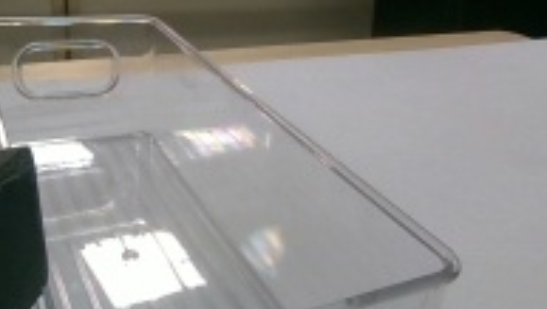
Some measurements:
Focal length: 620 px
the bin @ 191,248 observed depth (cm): 28
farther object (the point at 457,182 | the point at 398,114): point at 398,114
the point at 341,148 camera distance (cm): 39
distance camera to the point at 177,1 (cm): 168
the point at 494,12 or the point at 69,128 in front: point at 69,128
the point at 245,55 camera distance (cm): 61
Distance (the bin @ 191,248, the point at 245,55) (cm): 36
